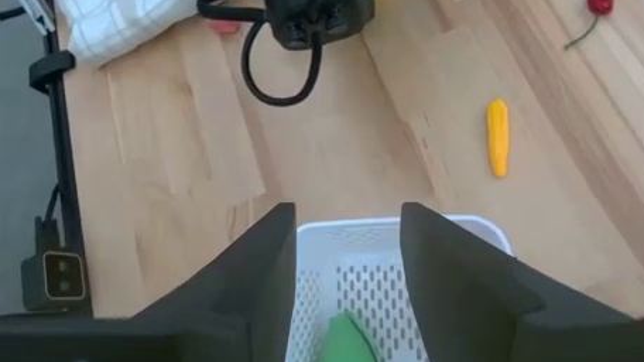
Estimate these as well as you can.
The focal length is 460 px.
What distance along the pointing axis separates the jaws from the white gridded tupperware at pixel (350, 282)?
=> 0.22 meters.
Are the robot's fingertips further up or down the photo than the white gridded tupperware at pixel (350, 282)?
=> Up.
